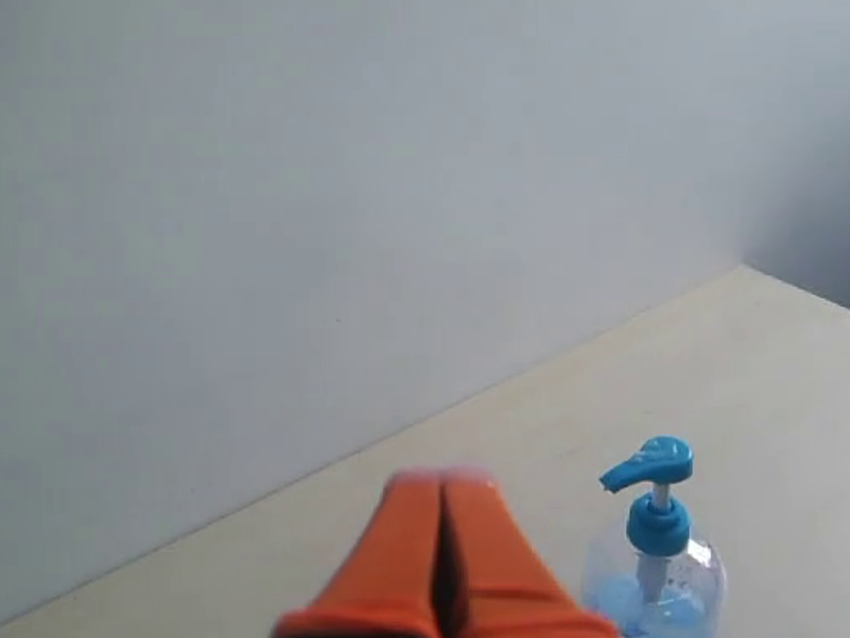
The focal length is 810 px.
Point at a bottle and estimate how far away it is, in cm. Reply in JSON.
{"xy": [653, 577], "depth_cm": 48.3}
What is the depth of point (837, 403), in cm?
87.2
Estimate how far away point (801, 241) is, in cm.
119.7
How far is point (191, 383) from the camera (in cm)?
68.6
